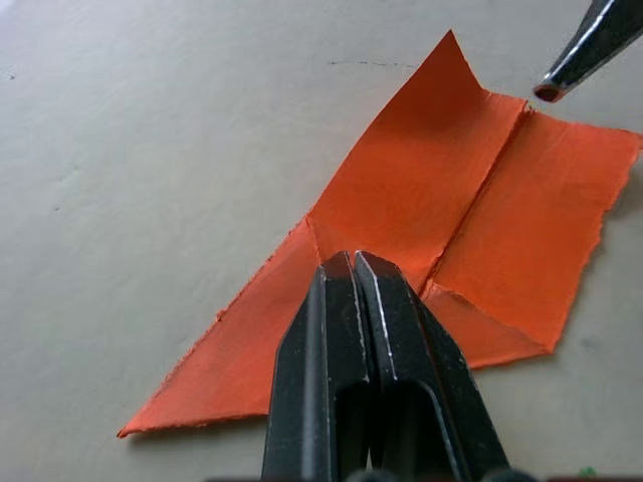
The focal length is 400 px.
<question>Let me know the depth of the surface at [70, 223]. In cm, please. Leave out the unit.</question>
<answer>12</answer>
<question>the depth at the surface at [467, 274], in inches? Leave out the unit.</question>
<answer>4</answer>
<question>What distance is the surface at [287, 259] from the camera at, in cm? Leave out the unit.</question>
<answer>11</answer>
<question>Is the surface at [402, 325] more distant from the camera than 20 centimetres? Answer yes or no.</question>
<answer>no</answer>
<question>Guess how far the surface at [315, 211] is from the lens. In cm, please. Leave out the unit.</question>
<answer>12</answer>
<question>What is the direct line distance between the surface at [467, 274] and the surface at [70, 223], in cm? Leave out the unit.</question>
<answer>12</answer>
